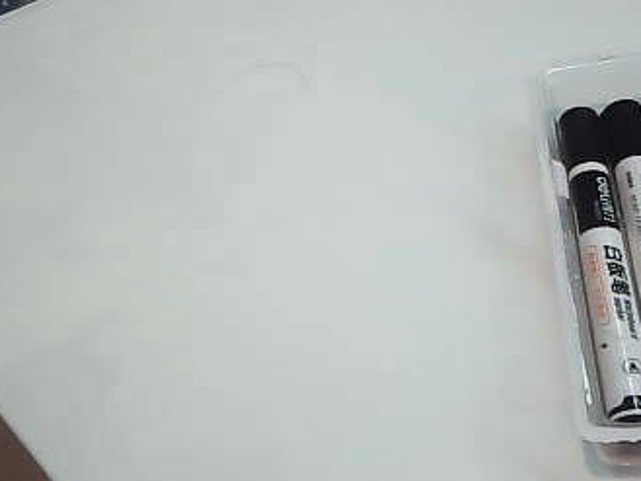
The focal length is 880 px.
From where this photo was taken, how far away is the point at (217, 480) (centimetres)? 31.7 cm
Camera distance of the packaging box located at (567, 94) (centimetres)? 37.3 cm
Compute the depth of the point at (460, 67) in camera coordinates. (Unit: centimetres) 42.0 cm
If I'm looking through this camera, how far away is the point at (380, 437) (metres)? 0.314 m
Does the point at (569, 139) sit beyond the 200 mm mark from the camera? yes
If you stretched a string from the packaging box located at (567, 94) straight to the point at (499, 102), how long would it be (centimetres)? 3.6 cm
